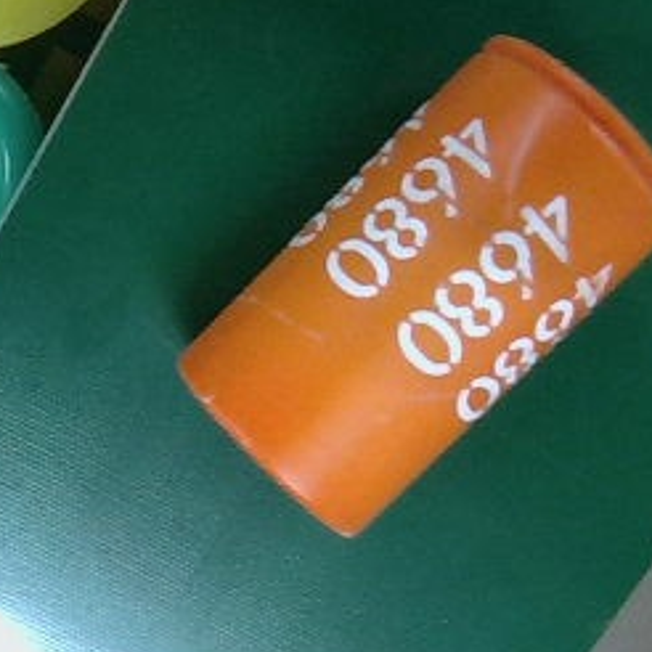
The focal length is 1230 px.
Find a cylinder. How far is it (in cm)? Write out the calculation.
Position in the image: (518, 200)
Edges: (255, 459), (611, 103)
Span in pixels = √((611 − 255)² + (459 − 103)²) = 503 px
True span ≈ 8.1 cm
Distance from the camera = focal length × true span ÷ span in pixels = 1230 × 8.1 ÷ 503 = 19.8 cm
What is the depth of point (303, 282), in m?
0.210
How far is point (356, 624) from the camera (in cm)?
25.6
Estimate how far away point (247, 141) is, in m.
0.232
